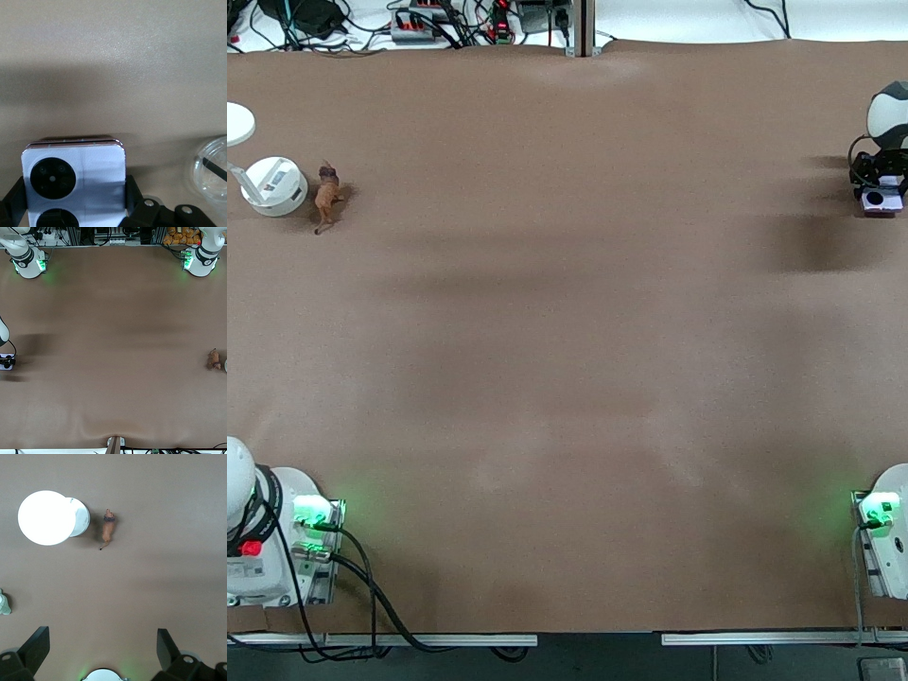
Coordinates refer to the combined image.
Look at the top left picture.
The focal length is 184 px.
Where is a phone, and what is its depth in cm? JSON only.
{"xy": [74, 182], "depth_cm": 12.9}
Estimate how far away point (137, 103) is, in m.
0.142
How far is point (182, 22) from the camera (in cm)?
12.9
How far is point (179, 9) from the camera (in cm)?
12.7
